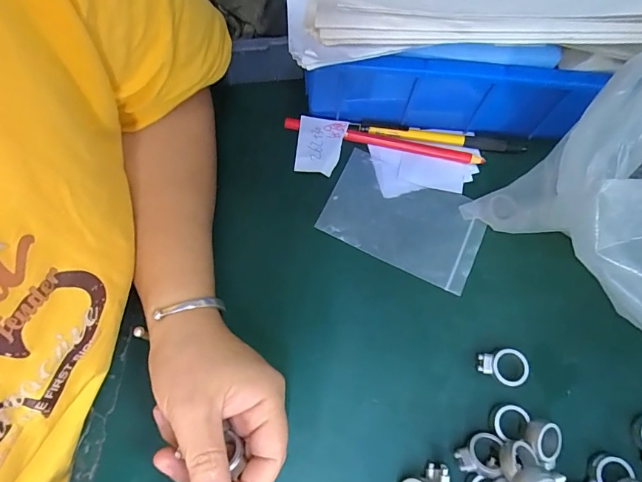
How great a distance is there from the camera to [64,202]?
0.650ft

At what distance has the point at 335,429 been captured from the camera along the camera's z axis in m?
0.288

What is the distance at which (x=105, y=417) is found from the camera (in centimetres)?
28.8

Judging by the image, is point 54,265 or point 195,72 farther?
point 195,72

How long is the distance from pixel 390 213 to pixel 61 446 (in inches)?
11.14

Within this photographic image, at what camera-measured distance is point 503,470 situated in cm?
26.8

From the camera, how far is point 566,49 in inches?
10.36

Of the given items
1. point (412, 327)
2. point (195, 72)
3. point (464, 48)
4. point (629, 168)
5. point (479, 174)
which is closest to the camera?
point (629, 168)

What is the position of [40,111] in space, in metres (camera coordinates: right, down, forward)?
(-0.118, -0.054, 0.174)

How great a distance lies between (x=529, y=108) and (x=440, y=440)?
255 millimetres

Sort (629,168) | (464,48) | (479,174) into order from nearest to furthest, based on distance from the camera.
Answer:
(629,168) → (464,48) → (479,174)

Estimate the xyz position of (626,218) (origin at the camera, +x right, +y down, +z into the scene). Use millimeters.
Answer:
(145, -11, 197)

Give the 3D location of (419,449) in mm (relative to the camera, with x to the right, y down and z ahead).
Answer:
(67, 143, 285)

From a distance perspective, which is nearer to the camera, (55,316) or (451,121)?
(55,316)

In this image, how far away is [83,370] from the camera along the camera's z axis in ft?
0.805

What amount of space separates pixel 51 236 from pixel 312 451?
209 mm

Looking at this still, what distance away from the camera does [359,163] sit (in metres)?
0.353

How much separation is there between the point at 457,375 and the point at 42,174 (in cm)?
28.4

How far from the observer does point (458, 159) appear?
0.354 meters

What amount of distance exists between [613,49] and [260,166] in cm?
25.1

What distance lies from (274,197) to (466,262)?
0.534ft

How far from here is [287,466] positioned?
10.99 inches

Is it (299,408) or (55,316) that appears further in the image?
(299,408)
